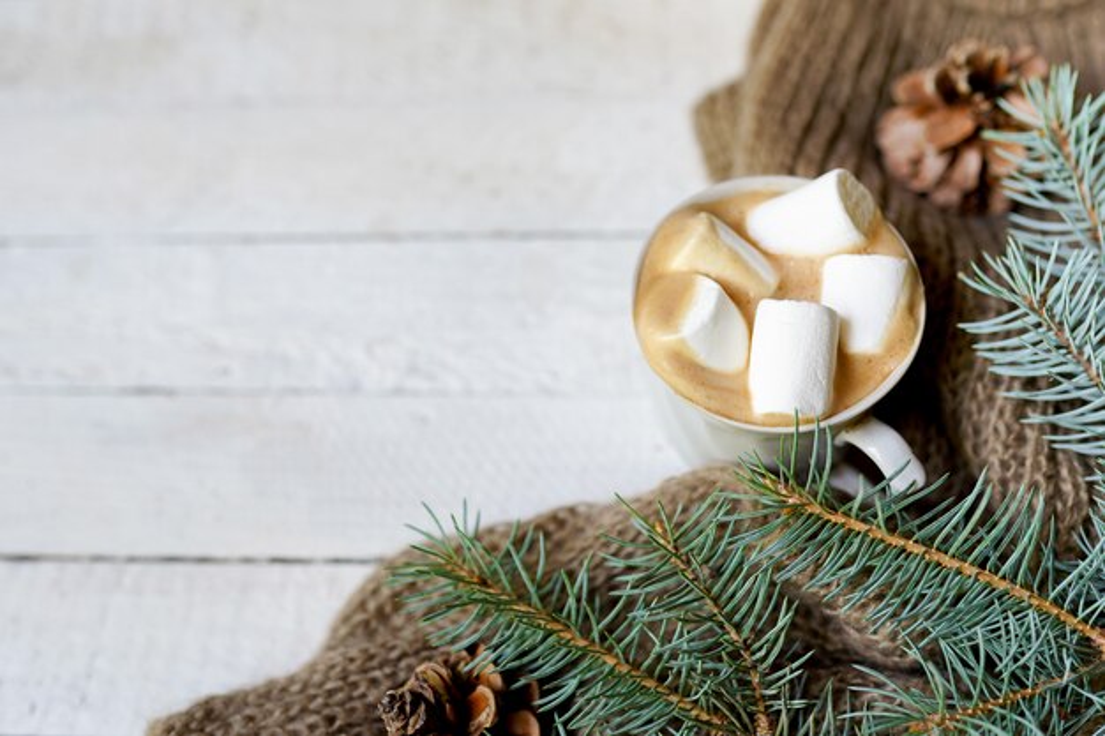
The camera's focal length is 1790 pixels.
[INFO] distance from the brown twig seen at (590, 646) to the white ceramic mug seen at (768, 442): 0.092m.
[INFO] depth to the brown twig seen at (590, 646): 0.474m.
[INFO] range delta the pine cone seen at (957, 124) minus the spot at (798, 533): 0.127m.
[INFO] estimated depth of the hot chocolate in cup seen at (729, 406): 0.519m.
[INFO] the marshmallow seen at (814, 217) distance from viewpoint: 0.529m.
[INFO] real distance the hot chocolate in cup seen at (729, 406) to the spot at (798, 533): 0.065m.
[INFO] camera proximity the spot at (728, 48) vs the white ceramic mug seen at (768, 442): The white ceramic mug seen at (768, 442).
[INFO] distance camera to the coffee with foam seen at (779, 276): 0.535m.
